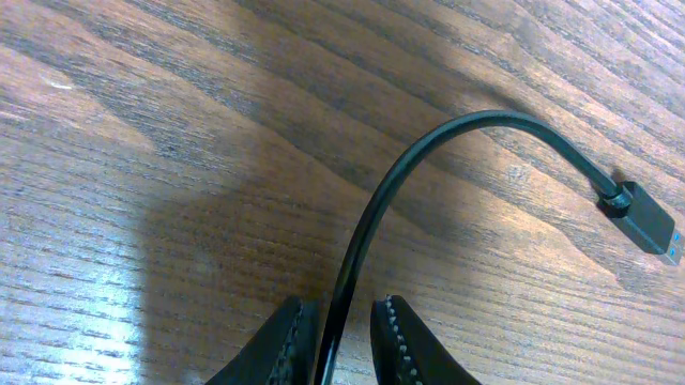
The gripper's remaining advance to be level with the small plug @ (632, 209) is 1.4 inches.
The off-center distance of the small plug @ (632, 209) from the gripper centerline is 4.0 inches to the right.
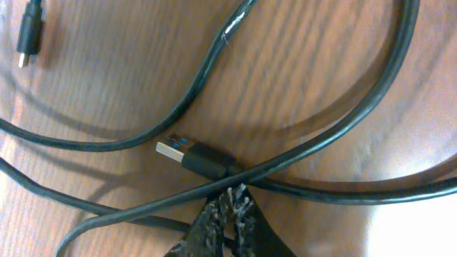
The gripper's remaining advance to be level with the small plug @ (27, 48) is 2.5 inches.
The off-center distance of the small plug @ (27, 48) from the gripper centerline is 4.4 inches to the left.
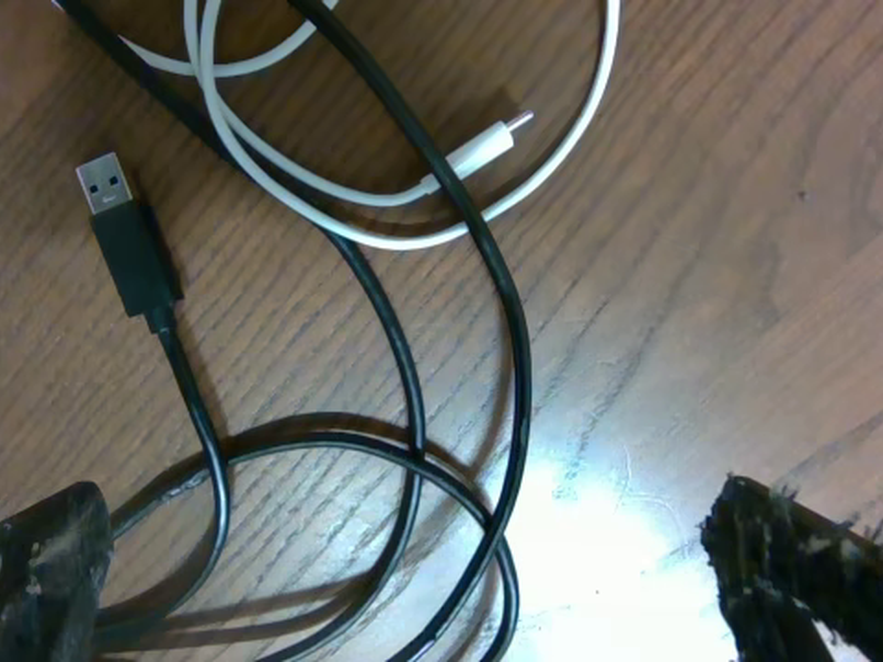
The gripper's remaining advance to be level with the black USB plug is 2.8 inches.
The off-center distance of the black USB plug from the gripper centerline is 2.6 inches to the left.
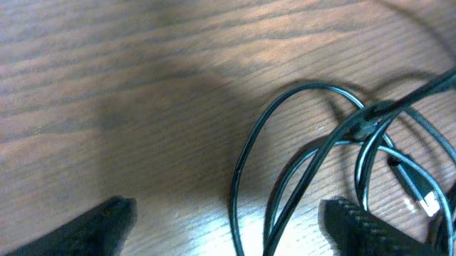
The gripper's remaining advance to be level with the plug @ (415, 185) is 1.9 inches.
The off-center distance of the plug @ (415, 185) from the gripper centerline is 4.8 inches to the right.
